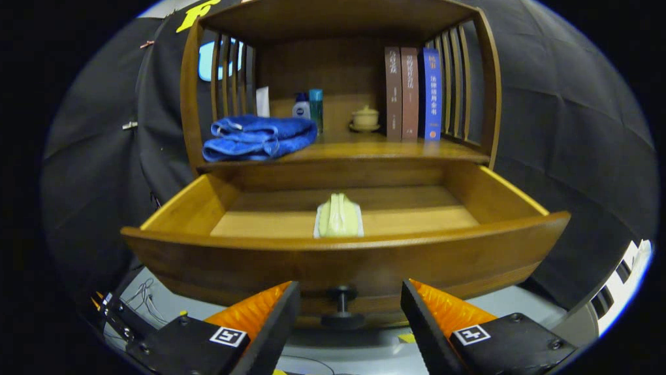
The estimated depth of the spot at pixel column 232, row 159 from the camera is 33.9 cm.
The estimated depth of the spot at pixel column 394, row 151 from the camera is 33.6 cm.
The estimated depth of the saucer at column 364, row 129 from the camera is 54.0 cm.
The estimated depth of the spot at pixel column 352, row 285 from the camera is 16.4 cm.
